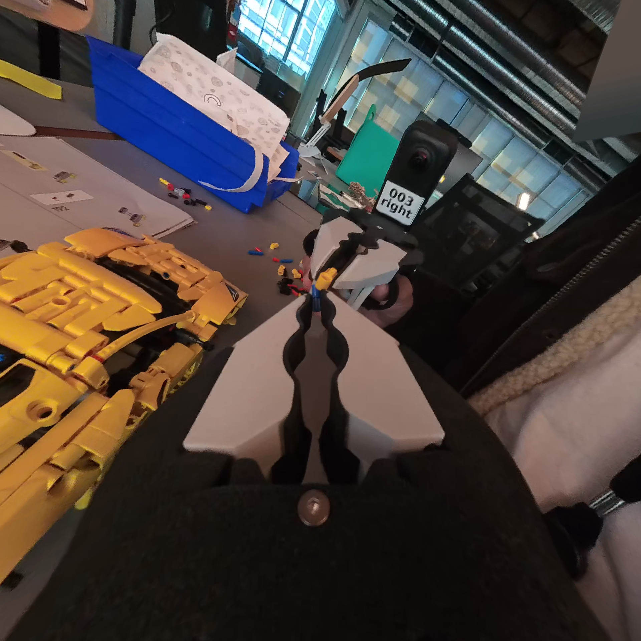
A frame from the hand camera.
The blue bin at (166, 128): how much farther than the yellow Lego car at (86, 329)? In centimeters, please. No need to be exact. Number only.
28
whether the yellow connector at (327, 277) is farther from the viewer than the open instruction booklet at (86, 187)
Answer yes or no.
No
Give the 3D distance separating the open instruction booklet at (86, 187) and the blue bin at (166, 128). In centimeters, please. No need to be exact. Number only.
18
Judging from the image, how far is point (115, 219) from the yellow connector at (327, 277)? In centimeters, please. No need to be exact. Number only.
28
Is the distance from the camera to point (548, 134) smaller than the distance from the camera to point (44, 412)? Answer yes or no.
No
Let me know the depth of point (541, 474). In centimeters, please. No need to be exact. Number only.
18
